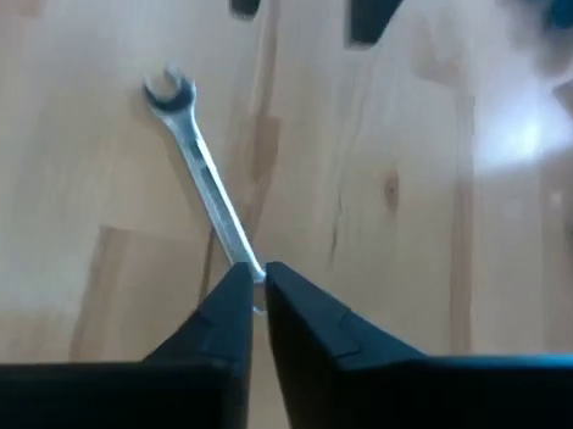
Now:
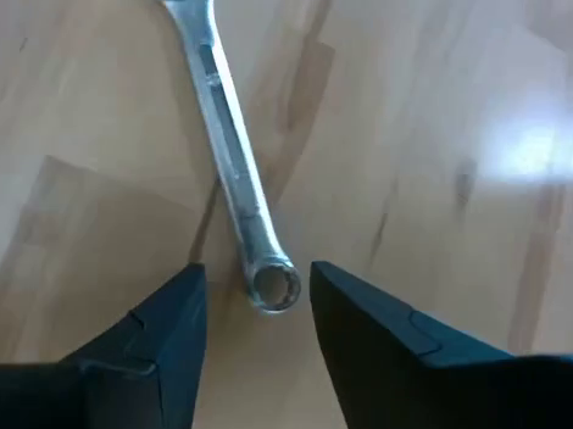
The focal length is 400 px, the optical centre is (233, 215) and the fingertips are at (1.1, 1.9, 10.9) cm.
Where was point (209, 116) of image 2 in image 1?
[201, 188]
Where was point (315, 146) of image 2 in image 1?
[276, 190]
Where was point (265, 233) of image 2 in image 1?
[249, 259]
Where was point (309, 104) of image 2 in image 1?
[267, 161]
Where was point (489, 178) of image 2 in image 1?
[411, 185]
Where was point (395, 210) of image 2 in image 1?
[342, 223]
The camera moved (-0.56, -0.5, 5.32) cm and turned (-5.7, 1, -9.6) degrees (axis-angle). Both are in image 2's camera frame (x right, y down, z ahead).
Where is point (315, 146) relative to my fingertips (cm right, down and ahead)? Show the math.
Same point in image 1: (276, 190)
Lens distortion: small
With the camera's turn undone = (276, 190) rotated by (5.7, -1, 9.6) degrees = (276, 157)
Disparity in x = 276 - 315 = -39 px
Pixels from centre = 276 - 233 = 43 px
Depth = (focal length * move right - pixels from centre * move ahead) / disparity = (400 * (-0.56) - 43 * 5.32) / (-39) = (-224 - 228.76) / (-39) = -452.76 / (-39) = 11.6 cm
Right of the camera = (x - centre x) * depth / focal length = (315 - 233) * 11.6 / 400 = 2.4 cm
Down from the camera = (y - centre y) * depth / focal length = (146 - 215) * 11.6 / 400 = -2.0 cm
From the fingertips = (right, down, depth) - fingertips = (2.4, -2.0, 11.6) - (1.1, 1.9, 10.9) = (1.3, -3.9, 0.7) cm
Between the fingers? no
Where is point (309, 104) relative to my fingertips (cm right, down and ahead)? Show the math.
Same point in image 1: (267, 161)
Lens distortion: small
With the camera's turn undone = (267, 161) rotated by (5.7, -1, 9.6) degrees = (273, 126)
Disparity in x = 273 - 309 = -36 px
Pixels from centre = 273 - 233 = 40 px
Depth = (focal length * move right - pixels from centre * move ahead) / disparity = (400 * (-0.56) - 40 * 5.32) / (-36) = (-224 - 212.8) / (-36) = -436.8 / (-36) = 12.1 cm
Right of the camera = (x - centre x) * depth / focal length = (309 - 233) * 12.1 / 400 = 2.3 cm
Down from the camera = (y - centre y) * depth / focal length = (104 - 215) * 12.1 / 400 = -3.4 cm
From the fingertips = (right, down, depth) - fingertips = (2.3, -3.4, 12.1) - (1.1, 1.9, 10.9) = (1.2, -5.3, 1.2) cm
Between the fingers? no
